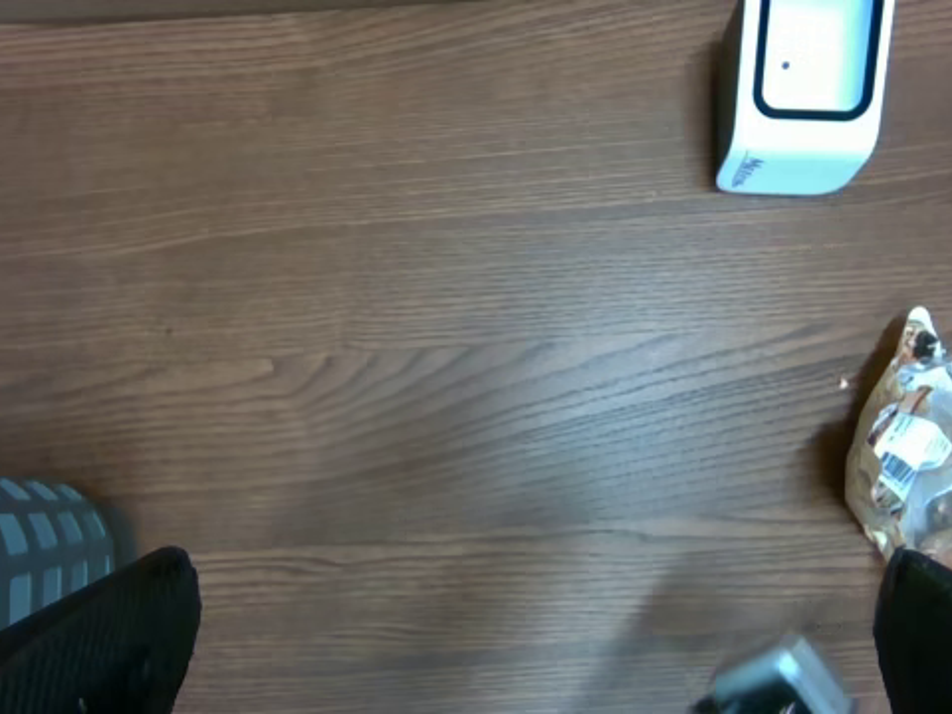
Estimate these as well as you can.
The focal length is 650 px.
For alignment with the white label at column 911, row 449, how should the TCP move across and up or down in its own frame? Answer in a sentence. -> Go 230 mm to the right and 145 mm down.
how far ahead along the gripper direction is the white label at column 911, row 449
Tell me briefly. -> 252 mm ahead.
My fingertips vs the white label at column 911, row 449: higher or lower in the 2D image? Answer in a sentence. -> The fingertips are lower in the 2D image.
